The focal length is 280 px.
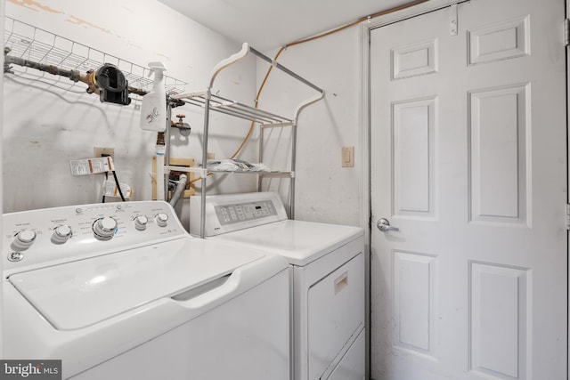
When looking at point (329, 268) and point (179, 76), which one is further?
point (179, 76)

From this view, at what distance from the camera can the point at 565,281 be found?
1.25 meters

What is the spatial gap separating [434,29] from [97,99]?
1742mm

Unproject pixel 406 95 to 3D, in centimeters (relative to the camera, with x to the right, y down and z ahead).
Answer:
(70, -54, 160)

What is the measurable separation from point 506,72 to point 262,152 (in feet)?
5.02

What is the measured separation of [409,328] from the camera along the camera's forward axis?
5.26 feet

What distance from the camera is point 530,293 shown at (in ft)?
4.32

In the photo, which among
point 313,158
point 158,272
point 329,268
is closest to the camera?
point 158,272

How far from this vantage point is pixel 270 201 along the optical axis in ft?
6.31

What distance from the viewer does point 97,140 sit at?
4.15 feet

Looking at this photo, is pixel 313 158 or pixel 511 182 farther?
pixel 313 158

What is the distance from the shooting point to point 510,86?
1343 mm

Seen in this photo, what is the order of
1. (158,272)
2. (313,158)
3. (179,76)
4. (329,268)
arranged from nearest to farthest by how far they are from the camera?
(158,272) → (329,268) → (179,76) → (313,158)

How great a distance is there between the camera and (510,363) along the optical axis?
1354 millimetres

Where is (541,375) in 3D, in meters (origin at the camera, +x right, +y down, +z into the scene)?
(1.19, 0.86, 1.29)

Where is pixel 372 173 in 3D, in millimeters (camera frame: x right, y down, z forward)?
(542, -99, 1729)

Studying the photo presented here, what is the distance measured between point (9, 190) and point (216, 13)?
1371 millimetres

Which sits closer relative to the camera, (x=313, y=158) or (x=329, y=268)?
(x=329, y=268)

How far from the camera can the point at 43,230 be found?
3.07 ft

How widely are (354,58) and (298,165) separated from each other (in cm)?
78

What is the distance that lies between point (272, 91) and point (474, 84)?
129 cm

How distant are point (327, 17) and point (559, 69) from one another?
1.20 m

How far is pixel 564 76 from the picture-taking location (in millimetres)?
1246
